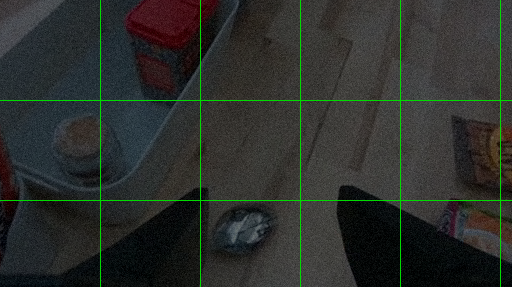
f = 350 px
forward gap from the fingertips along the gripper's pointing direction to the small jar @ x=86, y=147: 9 centimeters
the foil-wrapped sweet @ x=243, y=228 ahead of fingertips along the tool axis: 12 centimeters
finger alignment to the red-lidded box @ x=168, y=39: Left by 6 centimeters; up by 4 centimeters
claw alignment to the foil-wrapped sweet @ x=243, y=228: Left by 1 centimeter; down by 9 centimeters
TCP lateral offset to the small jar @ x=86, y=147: Left by 10 centimeters
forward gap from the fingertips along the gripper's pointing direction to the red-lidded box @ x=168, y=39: 14 centimeters
